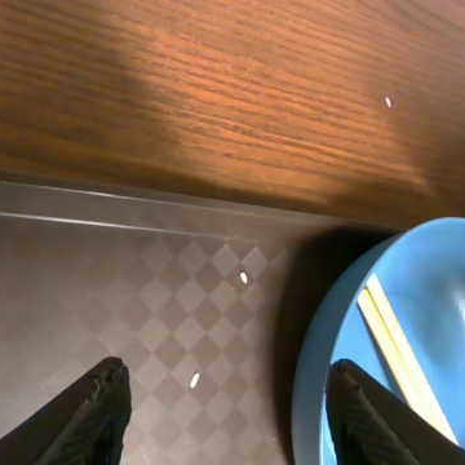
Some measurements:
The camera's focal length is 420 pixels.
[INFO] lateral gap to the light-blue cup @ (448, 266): Right: 141 millimetres
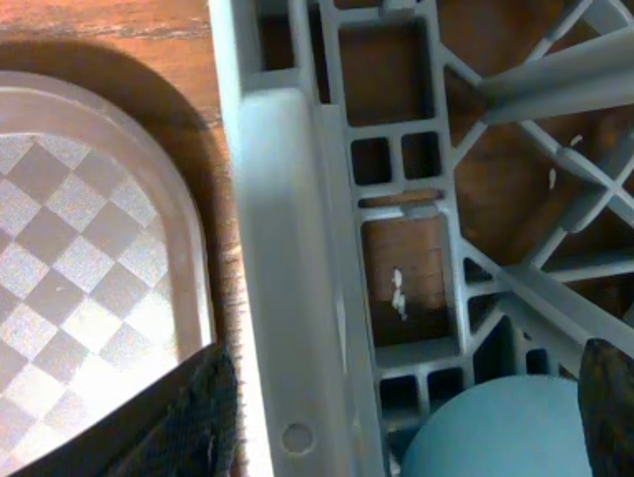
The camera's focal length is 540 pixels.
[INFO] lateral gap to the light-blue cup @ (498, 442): Right: 25 millimetres
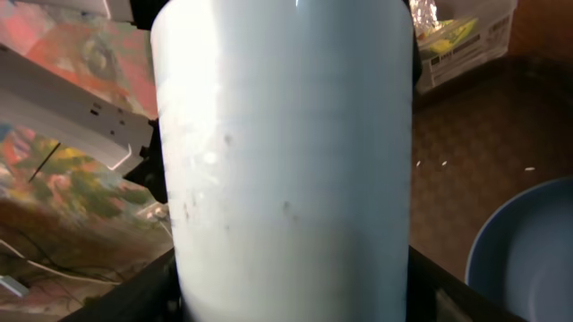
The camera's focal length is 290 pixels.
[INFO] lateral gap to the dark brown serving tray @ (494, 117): Right: 233 millimetres
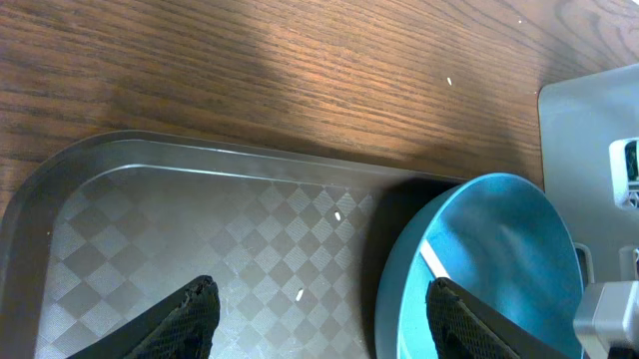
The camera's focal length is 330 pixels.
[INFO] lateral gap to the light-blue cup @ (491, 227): Right: 145 millimetres
